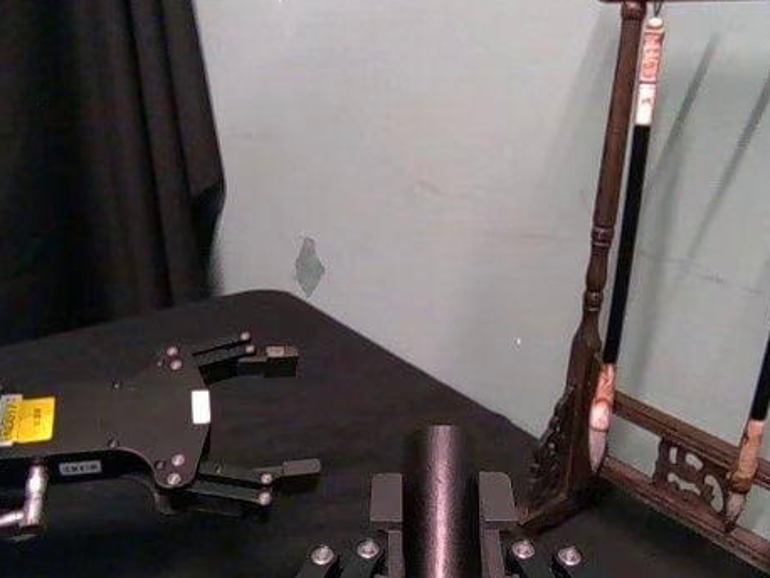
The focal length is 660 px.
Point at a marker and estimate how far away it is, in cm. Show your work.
Position in the image: (441, 526)
Opposite edges: (402, 529), (481, 529)
Span in pixels = 481 - 402 = 79 px
Real span ≈ 1.7 cm
Depth = focal length × real span / span in pixels = 660 × 1.7 / 79 = 14.2 cm
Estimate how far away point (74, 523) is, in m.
0.44
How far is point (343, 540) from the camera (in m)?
0.43
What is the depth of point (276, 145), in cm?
79.7
